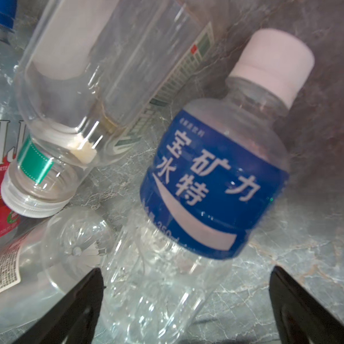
Aligning with the blue-labelled bottle at [210, 184]. Lateral correction? Vertical correction?
[A] 0.4 in right, 1.9 in down [B] 0.4 in right, 1.9 in up

[B] 0.4 in right, 1.9 in up

